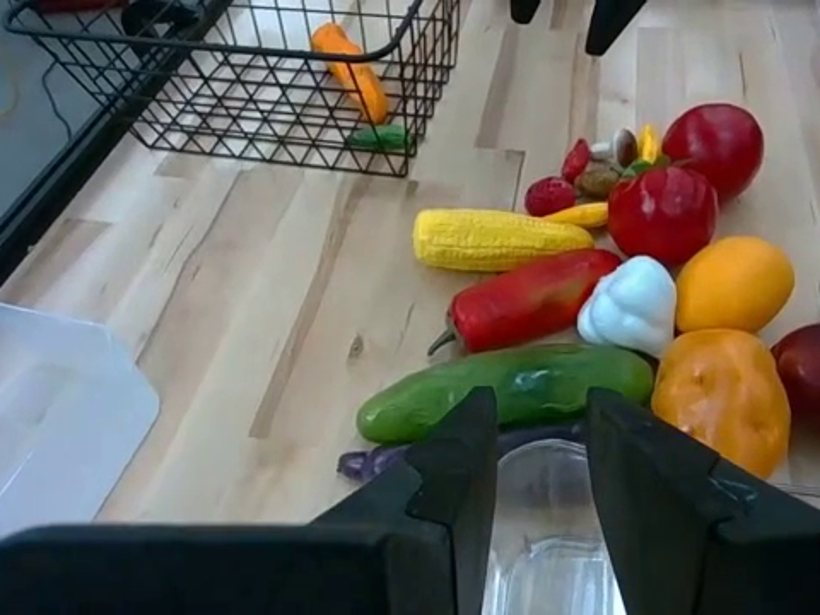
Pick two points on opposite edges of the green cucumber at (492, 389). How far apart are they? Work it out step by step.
Actual size ≈ 16.0 cm
Edges: (362, 408), (651, 368)
Size in pixels = √((651 - 362)² + (408 - 368)²) = 292 px
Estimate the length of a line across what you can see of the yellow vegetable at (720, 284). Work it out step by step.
Actual size ≈ 6.6 cm
Edges: (677, 284), (793, 284)
Size in pixels = 793 - 677 = 116 px
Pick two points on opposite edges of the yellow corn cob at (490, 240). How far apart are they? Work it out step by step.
Actual size ≈ 11.7 cm
Edges: (414, 240), (591, 240)
Size in pixels = 591 - 414 = 177 px
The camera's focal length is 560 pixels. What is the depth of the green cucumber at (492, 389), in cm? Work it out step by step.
Depth = focal length × actual size / size in pixels = 560 × 16.0 / 292 = 30.7 cm
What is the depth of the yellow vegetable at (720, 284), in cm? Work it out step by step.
Depth = focal length × actual size / size in pixels = 560 × 6.6 / 116 = 31.9 cm
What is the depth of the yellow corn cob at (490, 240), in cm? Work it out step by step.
Depth = focal length × actual size / size in pixels = 560 × 11.7 / 177 = 37.0 cm
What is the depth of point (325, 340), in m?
0.357
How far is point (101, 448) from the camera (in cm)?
32.1
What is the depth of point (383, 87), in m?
0.507
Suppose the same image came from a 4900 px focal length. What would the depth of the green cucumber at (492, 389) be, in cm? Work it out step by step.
Depth = focal length × actual size / size in pixels = 4900 × 16.0 / 292 = 268.5 cm
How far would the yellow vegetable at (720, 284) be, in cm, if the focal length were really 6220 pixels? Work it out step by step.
Depth = focal length × actual size / size in pixels = 6220 × 6.6 / 116 = 353.9 cm
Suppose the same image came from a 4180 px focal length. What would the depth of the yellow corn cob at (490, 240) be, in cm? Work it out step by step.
Depth = focal length × actual size / size in pixels = 4180 × 11.7 / 177 = 276.3 cm
